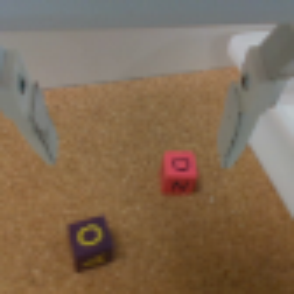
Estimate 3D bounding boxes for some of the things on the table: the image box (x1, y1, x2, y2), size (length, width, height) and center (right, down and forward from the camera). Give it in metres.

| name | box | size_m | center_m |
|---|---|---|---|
| purple letter cube | [70, 217, 112, 273] | [0.037, 0.036, 0.037] | [-0.054, 0.095, 0.358] |
| red letter cube | [161, 150, 200, 196] | [0.053, 0.038, 0.037] | [0.041, 0.032, 0.422] |

